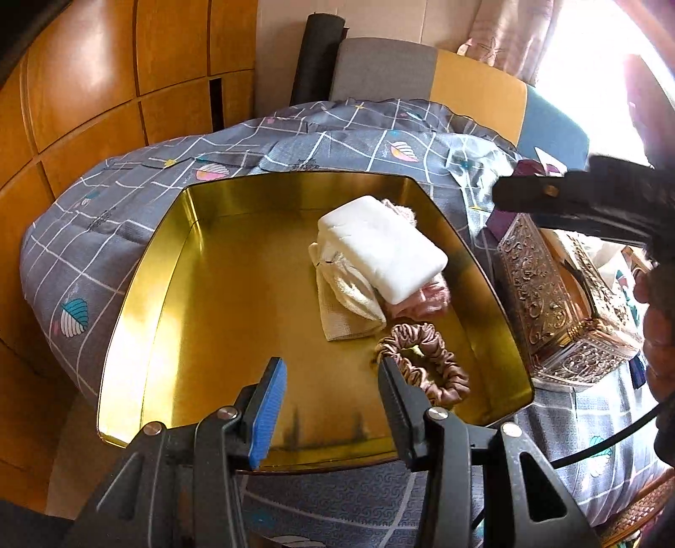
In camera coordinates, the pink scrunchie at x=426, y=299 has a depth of 192 millimetres.
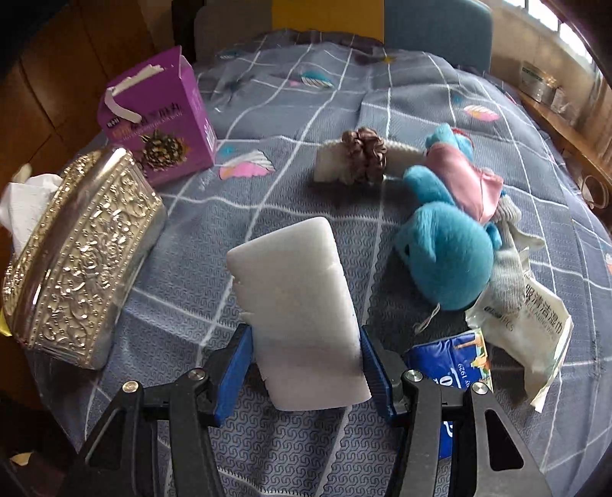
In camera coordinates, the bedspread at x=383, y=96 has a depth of 270 millimetres.
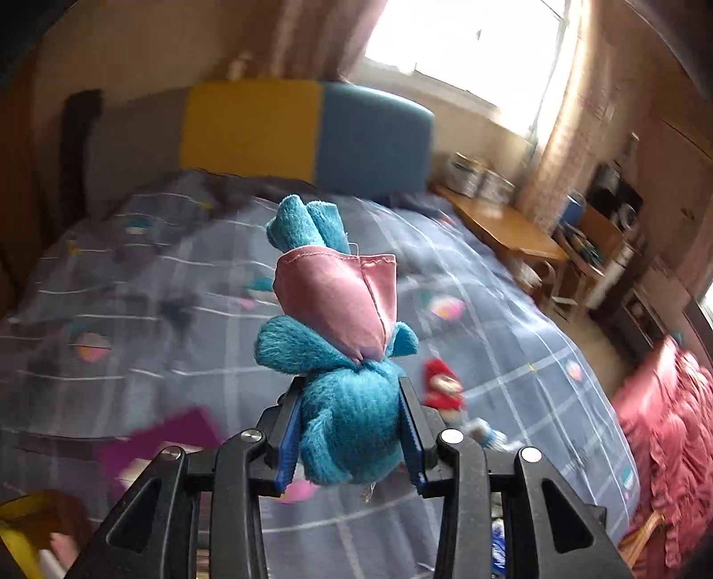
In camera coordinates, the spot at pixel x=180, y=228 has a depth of 506 millimetres.
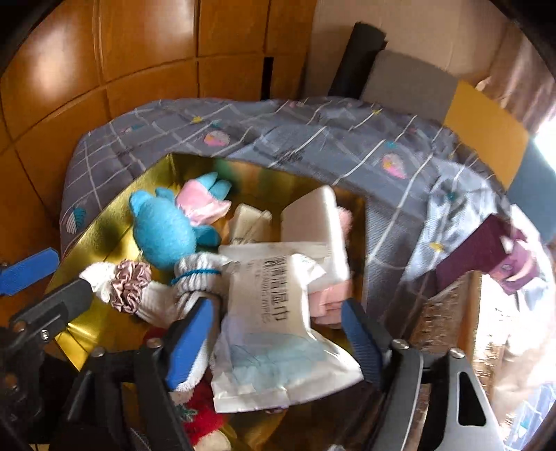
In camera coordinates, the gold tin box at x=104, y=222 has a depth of 192 millimetres.
